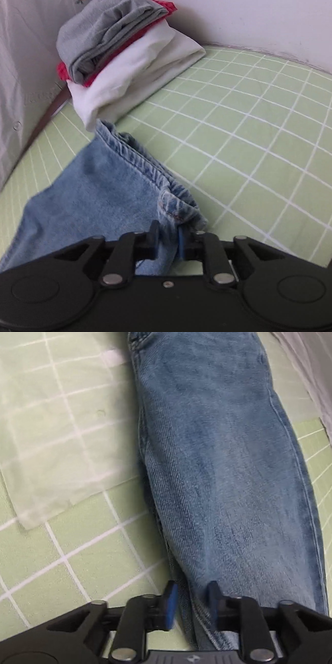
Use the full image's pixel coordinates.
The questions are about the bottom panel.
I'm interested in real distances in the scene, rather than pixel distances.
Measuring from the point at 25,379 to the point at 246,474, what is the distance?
209 millimetres

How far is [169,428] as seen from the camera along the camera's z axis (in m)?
0.16

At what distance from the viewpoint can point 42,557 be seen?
5.09 inches

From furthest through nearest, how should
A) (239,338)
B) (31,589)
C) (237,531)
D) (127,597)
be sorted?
(239,338) > (237,531) > (127,597) > (31,589)

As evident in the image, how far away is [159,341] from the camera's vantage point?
166mm

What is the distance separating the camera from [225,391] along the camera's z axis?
217 millimetres

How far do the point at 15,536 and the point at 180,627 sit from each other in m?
0.14

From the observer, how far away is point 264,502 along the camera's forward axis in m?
0.21

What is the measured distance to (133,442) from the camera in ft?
0.59

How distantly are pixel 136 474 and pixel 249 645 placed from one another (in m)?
0.14

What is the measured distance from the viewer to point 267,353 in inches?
14.10

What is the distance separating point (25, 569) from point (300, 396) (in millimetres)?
511

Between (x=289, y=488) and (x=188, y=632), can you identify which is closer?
(x=188, y=632)

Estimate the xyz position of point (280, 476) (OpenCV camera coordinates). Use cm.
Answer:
(12.4, -2.7, 23.5)

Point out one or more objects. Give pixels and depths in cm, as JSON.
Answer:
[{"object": "bed", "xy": [36, 554], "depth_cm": 12.8}]

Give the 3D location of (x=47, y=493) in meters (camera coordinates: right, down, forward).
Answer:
(-0.077, -0.005, 0.139)

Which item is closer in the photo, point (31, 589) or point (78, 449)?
point (31, 589)

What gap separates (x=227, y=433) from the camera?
0.658 ft
